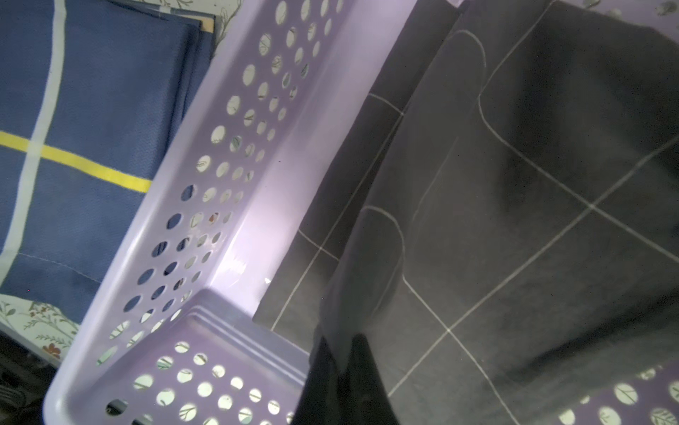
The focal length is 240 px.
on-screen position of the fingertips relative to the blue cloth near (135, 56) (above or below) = Below.
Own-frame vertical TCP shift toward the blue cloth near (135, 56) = Up.
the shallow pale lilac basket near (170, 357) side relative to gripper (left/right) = Left.
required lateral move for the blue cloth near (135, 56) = Left.
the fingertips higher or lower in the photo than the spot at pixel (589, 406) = Higher.
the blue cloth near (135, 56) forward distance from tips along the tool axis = 5.1 inches.
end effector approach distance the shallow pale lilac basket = 1.4 inches.
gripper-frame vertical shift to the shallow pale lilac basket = Down by 2.5 inches.
